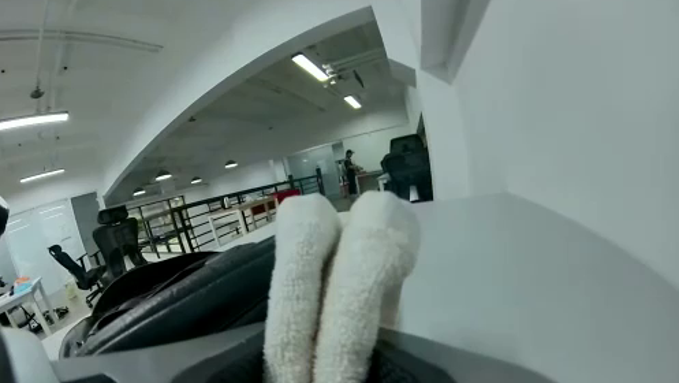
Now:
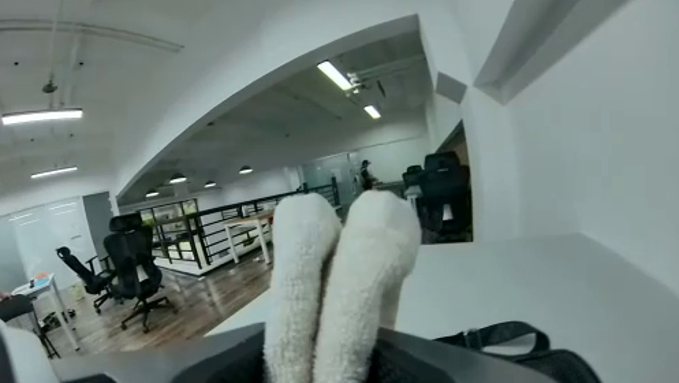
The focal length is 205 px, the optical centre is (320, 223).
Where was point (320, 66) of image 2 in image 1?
[294, 59]
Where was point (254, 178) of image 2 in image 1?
[240, 172]
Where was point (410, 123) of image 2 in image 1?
[391, 112]
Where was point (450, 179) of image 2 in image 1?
[417, 163]
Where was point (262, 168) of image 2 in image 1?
[248, 162]
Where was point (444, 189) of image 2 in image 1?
[412, 172]
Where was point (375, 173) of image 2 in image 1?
[357, 162]
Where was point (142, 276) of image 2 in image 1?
[129, 266]
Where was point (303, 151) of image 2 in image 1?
[288, 143]
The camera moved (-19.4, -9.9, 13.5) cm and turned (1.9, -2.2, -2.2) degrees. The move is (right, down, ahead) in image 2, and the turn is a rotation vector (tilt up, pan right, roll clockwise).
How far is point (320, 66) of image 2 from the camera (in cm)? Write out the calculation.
In image 1: (294, 59)
Lens distortion: too large to triangulate
Depth ≈ 272.2 cm
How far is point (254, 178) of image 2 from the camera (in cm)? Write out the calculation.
In image 1: (240, 172)
Lens distortion: small
Without the rotation = (240, 172) rotated by (-1.9, 2.2, 2.2) degrees = (251, 177)
Parallax in x = 251 - 254 = -3 px, too small to triangulate
Depth ≈ 519.8 cm
